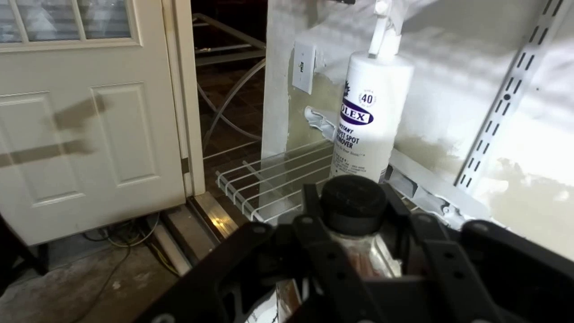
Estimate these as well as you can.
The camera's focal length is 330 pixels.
> If objects in the photo were listed from top to bottom, which of the black cap at <353, 198> or the white spray bottle at <379, 73> would come earlier?
A. the black cap
B. the white spray bottle
B. the white spray bottle
> If you slide a card upward over the picture from the bottom, which of the white spray bottle at <379, 73> or the black cap at <353, 198> disappears sooner?
A. the black cap
B. the white spray bottle
A. the black cap
